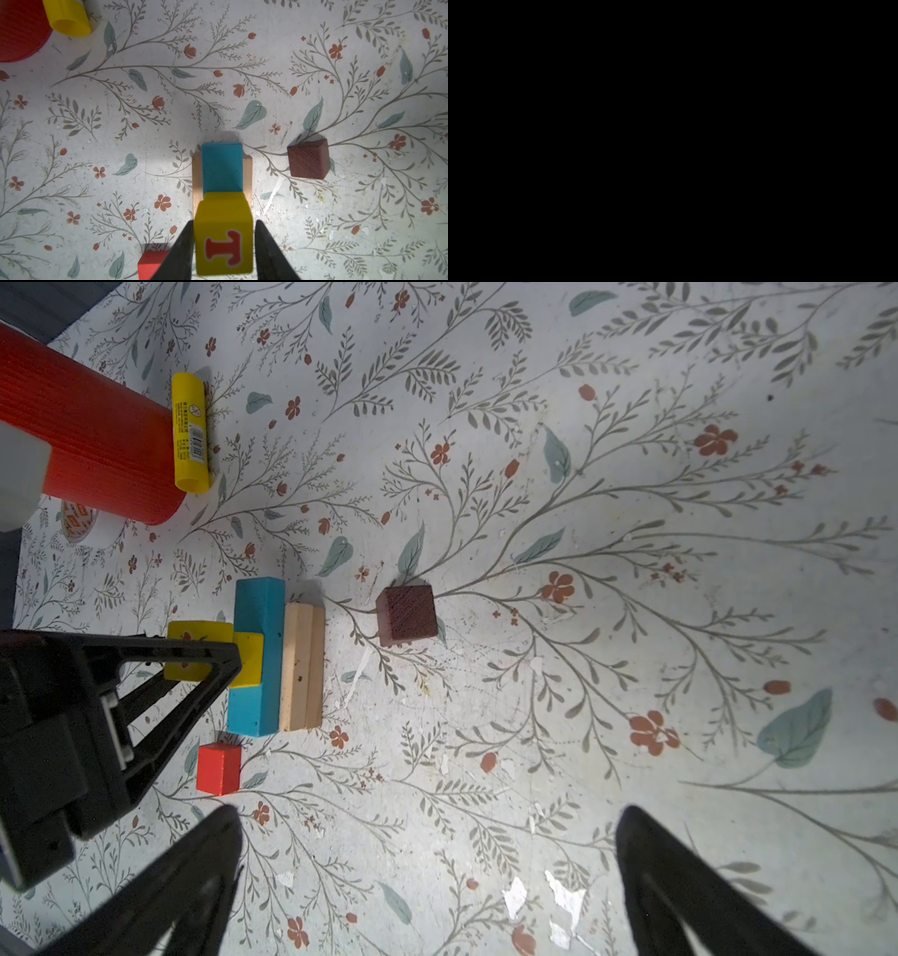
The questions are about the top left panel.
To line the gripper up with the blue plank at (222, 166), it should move 0.0 cm left and 2.1 cm up.
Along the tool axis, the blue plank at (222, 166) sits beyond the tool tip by 3.2 cm.
